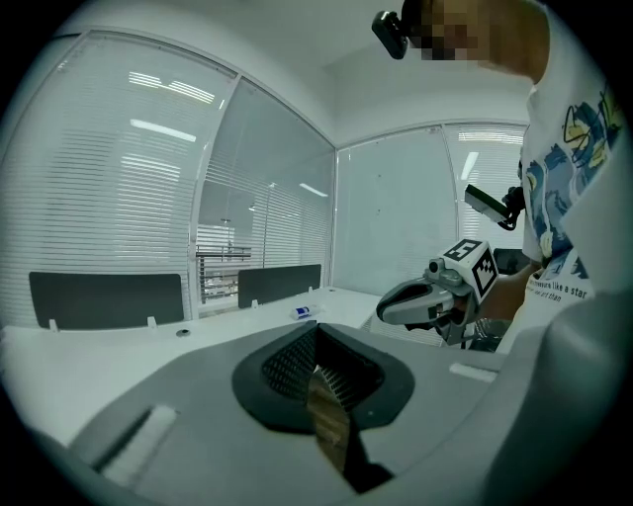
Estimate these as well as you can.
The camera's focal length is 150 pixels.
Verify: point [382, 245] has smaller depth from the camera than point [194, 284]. No.
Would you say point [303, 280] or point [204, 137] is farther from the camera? point [303, 280]
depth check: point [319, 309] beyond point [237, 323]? Yes.
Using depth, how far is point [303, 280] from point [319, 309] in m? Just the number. 0.386
